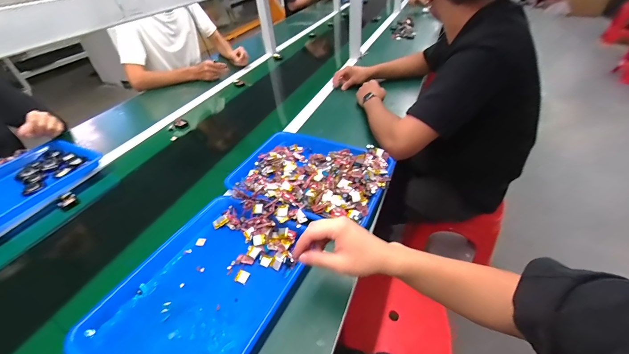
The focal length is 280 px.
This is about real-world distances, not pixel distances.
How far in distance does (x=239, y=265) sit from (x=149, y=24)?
3.700 ft

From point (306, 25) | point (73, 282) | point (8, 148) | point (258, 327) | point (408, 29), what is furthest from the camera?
point (306, 25)

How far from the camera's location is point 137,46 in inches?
43.17

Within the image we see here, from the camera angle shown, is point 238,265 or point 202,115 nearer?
point 238,265

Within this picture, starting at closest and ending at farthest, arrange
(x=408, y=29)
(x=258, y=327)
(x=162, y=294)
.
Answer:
(x=258, y=327)
(x=162, y=294)
(x=408, y=29)

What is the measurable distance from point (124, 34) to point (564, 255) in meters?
2.071

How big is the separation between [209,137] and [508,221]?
157.9 cm

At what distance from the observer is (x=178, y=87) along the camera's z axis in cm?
115.8

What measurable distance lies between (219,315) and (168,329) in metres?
0.073

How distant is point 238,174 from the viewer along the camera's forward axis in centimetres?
64.1

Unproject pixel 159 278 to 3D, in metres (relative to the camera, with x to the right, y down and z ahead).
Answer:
(-0.265, 0.173, 0.476)

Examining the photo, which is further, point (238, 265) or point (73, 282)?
point (73, 282)

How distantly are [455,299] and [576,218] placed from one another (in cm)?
135.7

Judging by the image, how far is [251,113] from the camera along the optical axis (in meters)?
1.501

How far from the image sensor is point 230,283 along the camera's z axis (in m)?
0.460

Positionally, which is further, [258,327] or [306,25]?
[306,25]

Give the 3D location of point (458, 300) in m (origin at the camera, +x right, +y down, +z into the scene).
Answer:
(0.199, 0.171, 0.386)

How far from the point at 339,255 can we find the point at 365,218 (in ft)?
0.546

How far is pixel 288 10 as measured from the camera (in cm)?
214.6

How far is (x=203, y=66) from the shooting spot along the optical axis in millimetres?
1103

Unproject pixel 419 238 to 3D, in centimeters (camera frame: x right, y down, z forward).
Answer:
(39.8, 23.3, 105.1)

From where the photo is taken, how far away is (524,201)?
1.327 m

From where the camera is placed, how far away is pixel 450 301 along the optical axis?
1.281 feet
